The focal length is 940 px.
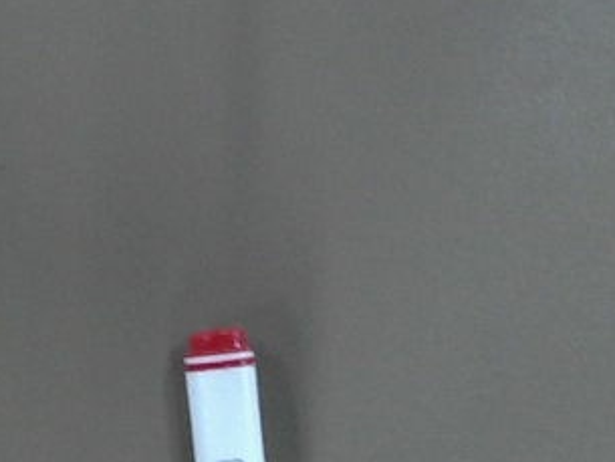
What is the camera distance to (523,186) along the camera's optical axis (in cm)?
22.0

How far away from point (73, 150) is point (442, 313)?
0.297 feet

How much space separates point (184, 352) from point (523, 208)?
83 millimetres

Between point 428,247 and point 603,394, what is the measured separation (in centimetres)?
5.2

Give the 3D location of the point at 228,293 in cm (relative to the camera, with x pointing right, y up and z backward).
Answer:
(-1.8, -1.4, -20.8)

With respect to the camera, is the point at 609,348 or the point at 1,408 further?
the point at 609,348

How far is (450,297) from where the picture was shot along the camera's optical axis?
21.5 centimetres

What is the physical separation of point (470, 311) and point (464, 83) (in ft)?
0.170

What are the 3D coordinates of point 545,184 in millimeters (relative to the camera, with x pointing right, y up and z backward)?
(54, 10, -221)

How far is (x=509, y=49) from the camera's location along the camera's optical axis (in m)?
0.224

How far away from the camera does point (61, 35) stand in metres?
0.210

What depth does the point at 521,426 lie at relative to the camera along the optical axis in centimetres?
21.3

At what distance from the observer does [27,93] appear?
207 mm

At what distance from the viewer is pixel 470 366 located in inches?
8.40

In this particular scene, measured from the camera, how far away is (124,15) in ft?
0.698

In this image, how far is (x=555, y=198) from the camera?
22.1 centimetres

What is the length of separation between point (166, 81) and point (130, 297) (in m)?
0.049

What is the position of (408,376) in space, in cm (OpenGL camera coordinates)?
(2.3, -3.3, -21.1)

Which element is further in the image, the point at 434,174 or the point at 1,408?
the point at 434,174

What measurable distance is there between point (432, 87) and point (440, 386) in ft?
0.222
